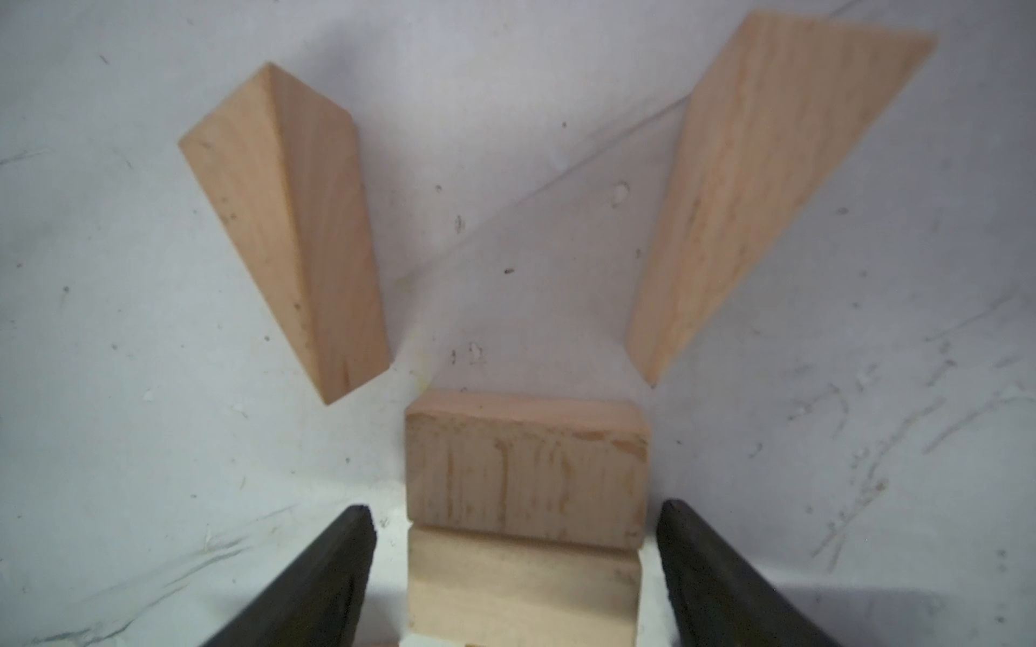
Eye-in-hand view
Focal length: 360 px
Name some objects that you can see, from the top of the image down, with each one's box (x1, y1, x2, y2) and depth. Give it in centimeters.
- triangular wooden block: [626, 11, 936, 385]; 5.9 cm
- triangular wooden block: [180, 64, 390, 403]; 7.2 cm

